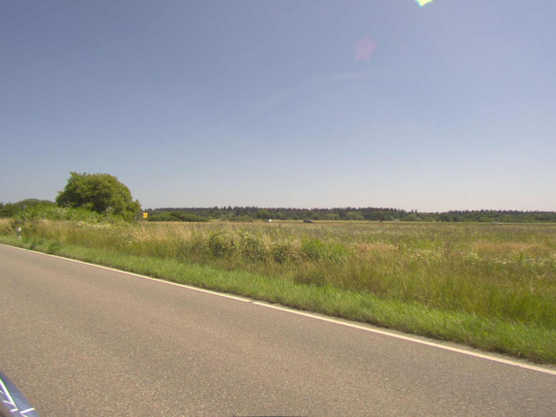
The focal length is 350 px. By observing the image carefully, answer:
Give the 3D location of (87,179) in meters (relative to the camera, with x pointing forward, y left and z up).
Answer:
(33.61, 18.57, 2.71)

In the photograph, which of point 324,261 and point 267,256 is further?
point 267,256

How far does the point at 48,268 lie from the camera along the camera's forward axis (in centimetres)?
1019

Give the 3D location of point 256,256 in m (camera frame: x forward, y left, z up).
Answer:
(10.03, 0.64, -1.37)

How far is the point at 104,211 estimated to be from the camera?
32.8 metres

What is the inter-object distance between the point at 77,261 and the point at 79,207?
23.4 metres

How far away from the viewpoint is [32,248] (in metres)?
16.2

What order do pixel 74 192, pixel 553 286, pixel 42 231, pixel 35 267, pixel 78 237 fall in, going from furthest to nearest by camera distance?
pixel 74 192 > pixel 42 231 > pixel 78 237 > pixel 35 267 > pixel 553 286

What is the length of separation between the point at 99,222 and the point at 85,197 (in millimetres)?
6336

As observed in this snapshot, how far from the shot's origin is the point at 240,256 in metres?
11.0

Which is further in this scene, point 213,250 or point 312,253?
point 213,250

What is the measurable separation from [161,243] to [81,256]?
2.80 m

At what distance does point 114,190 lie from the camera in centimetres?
3326

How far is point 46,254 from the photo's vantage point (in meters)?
14.4

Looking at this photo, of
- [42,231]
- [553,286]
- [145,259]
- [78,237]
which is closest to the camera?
[553,286]

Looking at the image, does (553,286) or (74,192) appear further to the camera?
(74,192)

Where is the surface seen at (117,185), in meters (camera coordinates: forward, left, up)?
(35.66, 16.56, 2.34)

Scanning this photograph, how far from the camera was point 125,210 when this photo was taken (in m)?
34.8

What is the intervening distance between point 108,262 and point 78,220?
57.5ft

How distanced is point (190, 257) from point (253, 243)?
2.11 meters

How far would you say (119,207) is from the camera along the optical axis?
34335mm

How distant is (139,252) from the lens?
536 inches

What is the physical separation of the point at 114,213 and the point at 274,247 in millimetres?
27239
